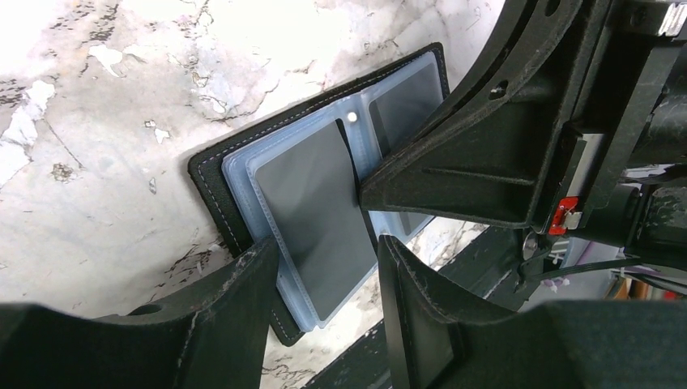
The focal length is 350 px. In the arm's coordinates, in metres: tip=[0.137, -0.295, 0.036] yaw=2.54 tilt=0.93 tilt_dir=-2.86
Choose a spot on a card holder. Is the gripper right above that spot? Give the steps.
Card holder: pixel (370, 113)
Going straight down, the gripper lands at: (306, 233)
Error right in the picture ~ 0.036 m
Error up in the picture ~ 0.055 m
Picture right, in the arm's axes = (cos(yaw), sin(yaw)) = (cos(2.54), sin(2.54)) = (-0.824, 0.566)
Picture up, in the arm's axes = (-sin(yaw), cos(yaw)) = (-0.566, -0.824)
Move = error right * picture right + error up * picture up = 0.036 * (-0.824, 0.566) + 0.055 * (-0.566, -0.824) = (-0.061, -0.025) m
Target = tip + move = (0.137, -0.295) + (-0.061, -0.025) = (0.076, -0.320) m
Length of the move = sqrt((-0.061)**2 + (-0.025)**2) = 0.066 m
Lined up (within 0.02 m)? 0.066 >= 0.02, so no
